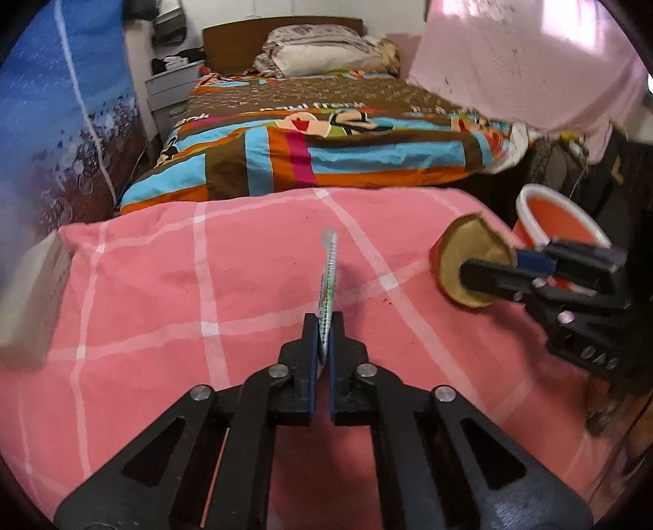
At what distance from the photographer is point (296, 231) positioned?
0.171 m

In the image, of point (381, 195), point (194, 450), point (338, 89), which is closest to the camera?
point (194, 450)

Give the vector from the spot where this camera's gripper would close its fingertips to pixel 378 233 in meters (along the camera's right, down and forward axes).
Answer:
(0.040, -0.053, 0.041)

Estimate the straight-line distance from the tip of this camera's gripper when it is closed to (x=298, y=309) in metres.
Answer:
0.015

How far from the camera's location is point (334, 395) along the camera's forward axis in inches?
2.75

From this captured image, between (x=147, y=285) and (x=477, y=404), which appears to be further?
(x=147, y=285)

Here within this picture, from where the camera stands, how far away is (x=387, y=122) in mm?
642

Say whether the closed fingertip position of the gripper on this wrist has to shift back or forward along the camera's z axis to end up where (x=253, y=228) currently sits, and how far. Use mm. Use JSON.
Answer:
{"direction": "forward", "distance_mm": 43}

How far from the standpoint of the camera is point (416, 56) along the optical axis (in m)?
1.151

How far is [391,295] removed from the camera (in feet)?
0.453

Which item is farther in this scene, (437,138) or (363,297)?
(437,138)

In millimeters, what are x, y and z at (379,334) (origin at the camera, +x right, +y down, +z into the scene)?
(30, 38, 122)

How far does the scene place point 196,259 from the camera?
0.502ft

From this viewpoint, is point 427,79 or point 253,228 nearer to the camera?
point 253,228

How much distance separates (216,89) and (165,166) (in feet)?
3.905

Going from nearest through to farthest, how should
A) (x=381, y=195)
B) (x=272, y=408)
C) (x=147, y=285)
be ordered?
(x=272, y=408) → (x=147, y=285) → (x=381, y=195)

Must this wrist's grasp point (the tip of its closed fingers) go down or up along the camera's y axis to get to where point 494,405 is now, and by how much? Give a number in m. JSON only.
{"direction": "down", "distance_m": 0.039}

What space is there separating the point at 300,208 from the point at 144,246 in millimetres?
129

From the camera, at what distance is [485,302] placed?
4.88 inches

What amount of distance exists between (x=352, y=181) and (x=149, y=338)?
43.3 centimetres

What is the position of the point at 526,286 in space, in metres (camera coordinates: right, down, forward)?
(0.102, 0.013, 0.094)

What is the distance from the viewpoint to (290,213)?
0.185 m

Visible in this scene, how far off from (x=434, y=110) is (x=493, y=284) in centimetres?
102.7

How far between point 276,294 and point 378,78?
1.728 m

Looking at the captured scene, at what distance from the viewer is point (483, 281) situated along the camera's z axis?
116 mm

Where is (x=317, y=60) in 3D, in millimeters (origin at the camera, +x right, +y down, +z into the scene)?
(-31, -1348, 1304)

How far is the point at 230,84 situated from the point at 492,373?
68.79 inches
